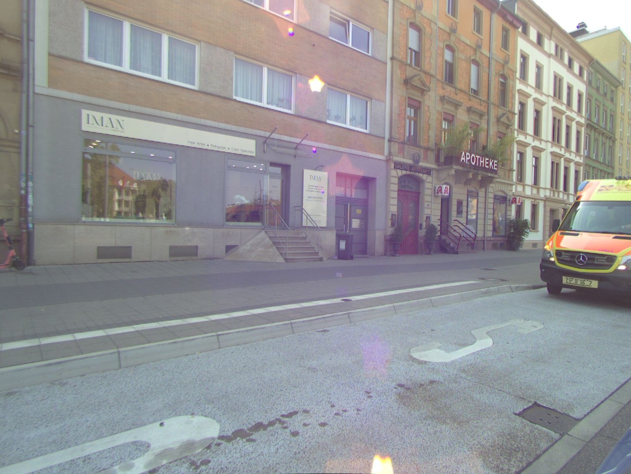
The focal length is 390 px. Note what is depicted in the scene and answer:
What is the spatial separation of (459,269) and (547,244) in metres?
4.20

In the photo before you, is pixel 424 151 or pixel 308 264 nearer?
pixel 308 264

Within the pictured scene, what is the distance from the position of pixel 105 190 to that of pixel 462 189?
19737mm

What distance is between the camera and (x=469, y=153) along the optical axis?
68.6 ft

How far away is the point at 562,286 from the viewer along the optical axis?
866cm

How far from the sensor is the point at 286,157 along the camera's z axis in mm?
15182

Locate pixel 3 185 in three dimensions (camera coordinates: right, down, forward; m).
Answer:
(-7.83, -1.25, 10.09)

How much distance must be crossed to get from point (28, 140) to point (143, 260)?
4135mm

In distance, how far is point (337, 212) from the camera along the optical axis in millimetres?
17624

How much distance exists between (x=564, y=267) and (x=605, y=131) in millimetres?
39849

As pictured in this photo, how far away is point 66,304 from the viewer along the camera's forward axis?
20.4 feet

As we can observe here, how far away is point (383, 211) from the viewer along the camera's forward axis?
733 inches

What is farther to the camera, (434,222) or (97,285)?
(434,222)

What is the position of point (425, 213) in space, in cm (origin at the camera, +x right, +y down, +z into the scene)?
(578, -120, 2034)

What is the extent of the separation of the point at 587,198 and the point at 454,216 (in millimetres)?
13425

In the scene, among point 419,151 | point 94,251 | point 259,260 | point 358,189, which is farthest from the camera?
point 419,151

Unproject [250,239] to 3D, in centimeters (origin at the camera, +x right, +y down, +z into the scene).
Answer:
(-229, 8, 1399)

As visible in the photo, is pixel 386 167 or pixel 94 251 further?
pixel 386 167

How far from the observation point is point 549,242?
8372 millimetres

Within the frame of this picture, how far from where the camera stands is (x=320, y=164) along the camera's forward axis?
1617 cm

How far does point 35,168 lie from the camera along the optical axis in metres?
10.5

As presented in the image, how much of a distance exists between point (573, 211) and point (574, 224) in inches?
12.4

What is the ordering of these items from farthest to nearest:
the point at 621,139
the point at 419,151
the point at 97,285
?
the point at 621,139 > the point at 419,151 > the point at 97,285
